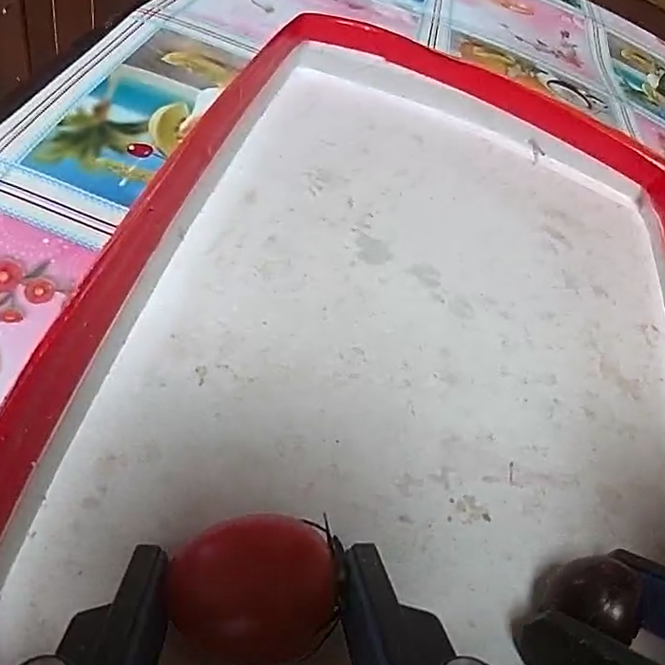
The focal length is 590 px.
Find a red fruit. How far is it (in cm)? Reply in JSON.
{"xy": [252, 589], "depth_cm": 10.0}
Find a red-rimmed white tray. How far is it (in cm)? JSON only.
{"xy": [410, 302], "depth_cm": 17.5}
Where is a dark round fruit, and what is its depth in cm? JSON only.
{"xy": [590, 589], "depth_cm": 11.3}
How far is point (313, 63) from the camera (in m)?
0.239
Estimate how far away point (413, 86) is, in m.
0.235
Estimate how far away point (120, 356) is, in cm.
15.3
